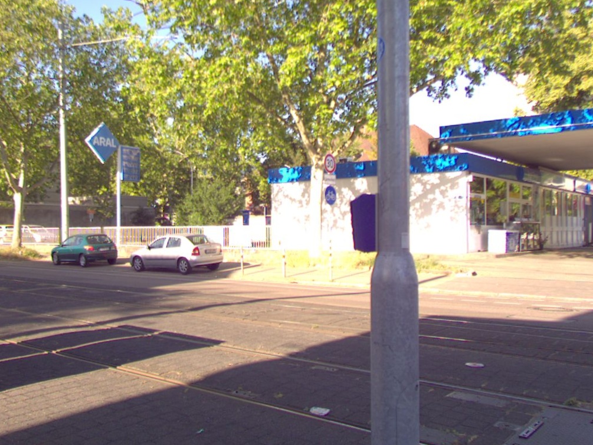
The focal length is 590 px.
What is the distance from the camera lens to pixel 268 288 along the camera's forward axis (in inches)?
613

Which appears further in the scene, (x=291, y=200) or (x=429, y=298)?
(x=291, y=200)

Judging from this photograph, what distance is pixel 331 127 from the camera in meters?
20.0

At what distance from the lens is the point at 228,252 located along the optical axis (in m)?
25.3

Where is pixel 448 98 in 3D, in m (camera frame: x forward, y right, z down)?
(20.96, 5.19, -4.15)

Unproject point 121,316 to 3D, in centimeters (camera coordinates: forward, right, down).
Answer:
(912, -278, 145)

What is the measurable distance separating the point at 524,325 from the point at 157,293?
7.44 m

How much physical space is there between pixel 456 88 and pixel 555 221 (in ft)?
53.2

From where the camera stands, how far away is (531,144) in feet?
82.6

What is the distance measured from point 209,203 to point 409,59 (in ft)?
99.1

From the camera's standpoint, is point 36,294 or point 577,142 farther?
point 577,142

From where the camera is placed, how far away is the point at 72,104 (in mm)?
36137

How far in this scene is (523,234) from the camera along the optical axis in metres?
25.9

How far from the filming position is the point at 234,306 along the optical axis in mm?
10402

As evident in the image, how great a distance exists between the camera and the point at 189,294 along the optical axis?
12.5m

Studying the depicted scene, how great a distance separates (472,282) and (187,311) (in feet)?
31.1

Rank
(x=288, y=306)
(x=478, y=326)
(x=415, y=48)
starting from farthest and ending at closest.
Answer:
1. (x=288, y=306)
2. (x=478, y=326)
3. (x=415, y=48)

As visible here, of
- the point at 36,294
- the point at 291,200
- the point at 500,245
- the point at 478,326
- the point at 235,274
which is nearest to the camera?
the point at 478,326

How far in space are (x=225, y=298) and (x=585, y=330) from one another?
6.35 metres

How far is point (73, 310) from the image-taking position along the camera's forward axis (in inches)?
380

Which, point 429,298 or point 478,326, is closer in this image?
point 478,326

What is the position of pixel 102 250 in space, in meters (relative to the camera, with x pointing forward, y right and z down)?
(24.93, -8.46, 1.18)

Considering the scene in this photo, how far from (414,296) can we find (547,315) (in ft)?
14.0
